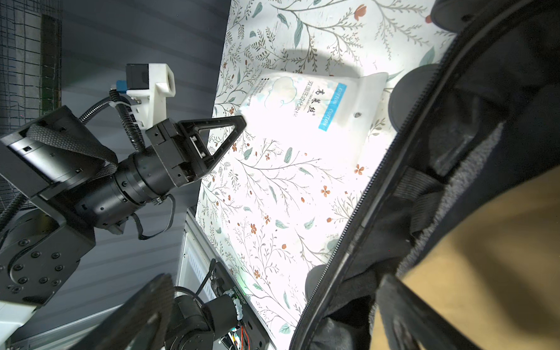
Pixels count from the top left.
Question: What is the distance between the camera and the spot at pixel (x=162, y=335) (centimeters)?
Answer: approximately 9 centimeters

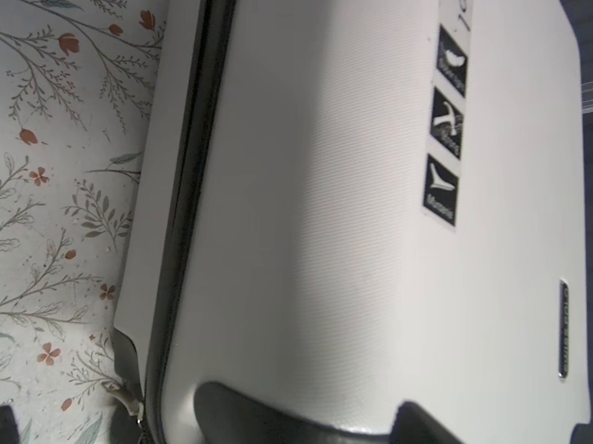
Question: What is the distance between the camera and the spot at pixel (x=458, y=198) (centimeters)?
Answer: approximately 17 centimeters

